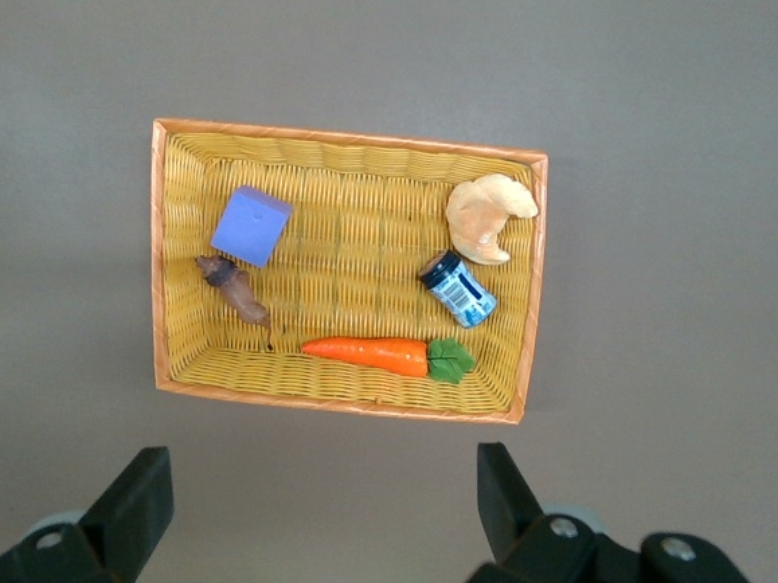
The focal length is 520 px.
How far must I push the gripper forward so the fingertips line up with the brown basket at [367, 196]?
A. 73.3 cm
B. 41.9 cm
B
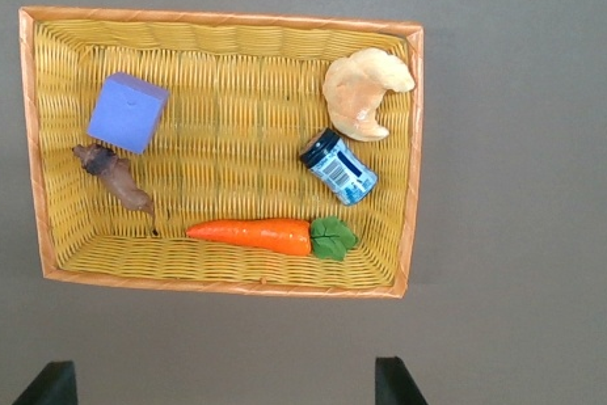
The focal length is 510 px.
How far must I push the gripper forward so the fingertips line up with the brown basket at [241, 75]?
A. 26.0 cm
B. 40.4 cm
B
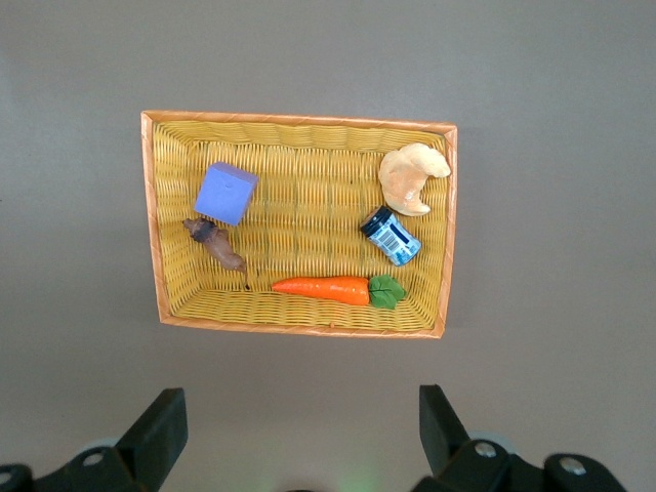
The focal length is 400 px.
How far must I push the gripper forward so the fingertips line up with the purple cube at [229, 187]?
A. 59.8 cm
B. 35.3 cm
B
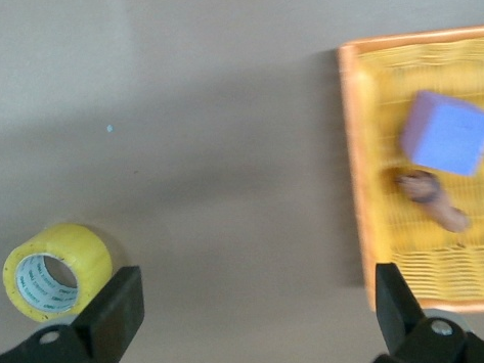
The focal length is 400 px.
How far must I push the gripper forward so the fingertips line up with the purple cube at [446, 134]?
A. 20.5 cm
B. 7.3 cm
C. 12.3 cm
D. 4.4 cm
A
